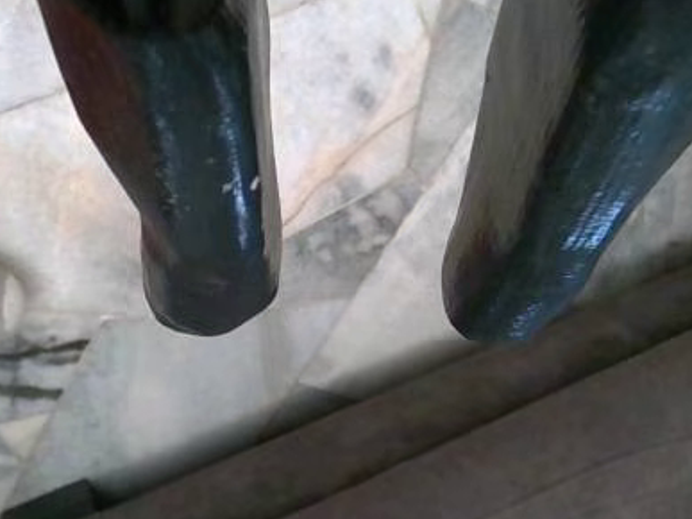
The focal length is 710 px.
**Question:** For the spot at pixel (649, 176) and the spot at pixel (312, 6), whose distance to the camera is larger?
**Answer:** That would be the spot at pixel (312, 6).

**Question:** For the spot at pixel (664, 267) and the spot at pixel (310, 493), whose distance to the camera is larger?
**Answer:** That would be the spot at pixel (664, 267).

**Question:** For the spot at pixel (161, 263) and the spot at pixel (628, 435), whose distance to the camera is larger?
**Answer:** That would be the spot at pixel (628, 435).

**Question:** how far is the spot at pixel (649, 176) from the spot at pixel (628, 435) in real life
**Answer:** It comes to 785 mm.

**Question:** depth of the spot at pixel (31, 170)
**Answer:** Looks like 694 mm.

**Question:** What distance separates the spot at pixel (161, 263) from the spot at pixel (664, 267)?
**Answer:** Around 1165 mm.

